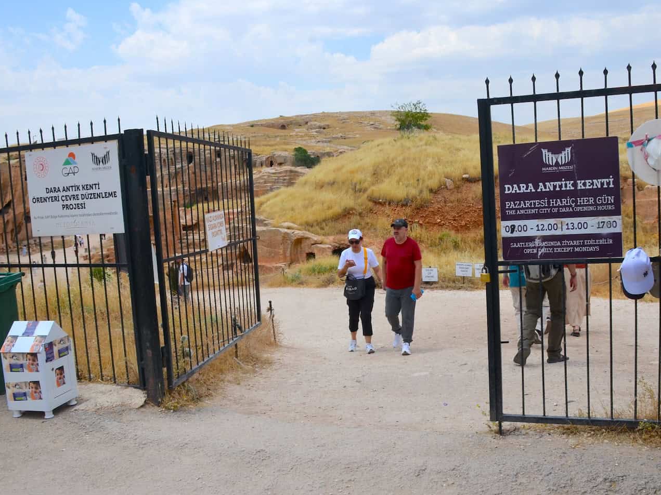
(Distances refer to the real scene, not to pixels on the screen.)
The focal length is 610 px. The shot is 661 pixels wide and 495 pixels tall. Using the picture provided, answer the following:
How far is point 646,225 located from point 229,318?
1776 centimetres

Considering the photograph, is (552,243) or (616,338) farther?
(616,338)

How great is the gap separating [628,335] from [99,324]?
7425mm

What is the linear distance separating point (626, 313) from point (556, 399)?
5310 millimetres

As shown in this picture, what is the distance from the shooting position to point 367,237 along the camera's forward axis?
2367 centimetres

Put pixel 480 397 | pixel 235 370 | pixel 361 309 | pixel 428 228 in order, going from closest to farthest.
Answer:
1. pixel 480 397
2. pixel 235 370
3. pixel 361 309
4. pixel 428 228

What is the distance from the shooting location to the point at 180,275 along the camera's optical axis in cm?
1210

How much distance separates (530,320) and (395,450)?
3058mm

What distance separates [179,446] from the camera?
483 cm

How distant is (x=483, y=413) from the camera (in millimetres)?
4573

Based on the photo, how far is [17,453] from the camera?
4872 mm

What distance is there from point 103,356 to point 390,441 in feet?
12.8

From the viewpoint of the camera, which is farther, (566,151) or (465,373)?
(465,373)

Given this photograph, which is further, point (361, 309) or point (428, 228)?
point (428, 228)

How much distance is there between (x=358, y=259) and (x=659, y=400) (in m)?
4.96

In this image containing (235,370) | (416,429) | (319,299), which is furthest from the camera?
(319,299)

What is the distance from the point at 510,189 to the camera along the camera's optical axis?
4.29 m

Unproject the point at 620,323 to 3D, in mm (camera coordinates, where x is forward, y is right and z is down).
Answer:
(9452, 4584, 1202)

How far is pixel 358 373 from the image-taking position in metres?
7.76

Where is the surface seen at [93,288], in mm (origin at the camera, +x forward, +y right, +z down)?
(8985, -3397, 589)

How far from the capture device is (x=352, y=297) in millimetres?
8636

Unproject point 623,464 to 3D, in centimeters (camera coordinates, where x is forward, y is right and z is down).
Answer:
(379, 185, 137)

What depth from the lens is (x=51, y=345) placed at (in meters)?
5.49
